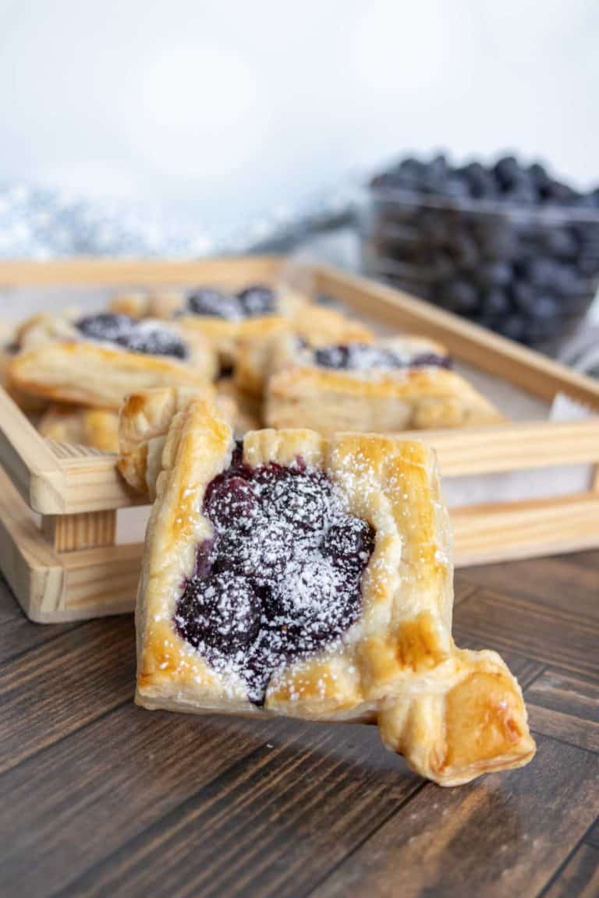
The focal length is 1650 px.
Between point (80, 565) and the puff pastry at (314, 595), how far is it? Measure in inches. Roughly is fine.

The distance of the puff pastry at (314, 595) from point (80, 565) is about 4 in.

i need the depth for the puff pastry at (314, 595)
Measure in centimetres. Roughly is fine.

The puff pastry at (314, 595) appears at a camera distance of 40 cm.

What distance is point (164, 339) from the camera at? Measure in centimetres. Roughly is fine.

Seen from the camera, point (164, 339) lies at a depth of 60 cm.

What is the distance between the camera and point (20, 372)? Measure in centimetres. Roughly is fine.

Seen from the camera, point (20, 372) lies at a depth of 56 cm.

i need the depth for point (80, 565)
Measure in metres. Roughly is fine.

Measured from the camera, point (80, 565) is 0.47 m away.

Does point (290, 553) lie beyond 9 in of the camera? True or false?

true

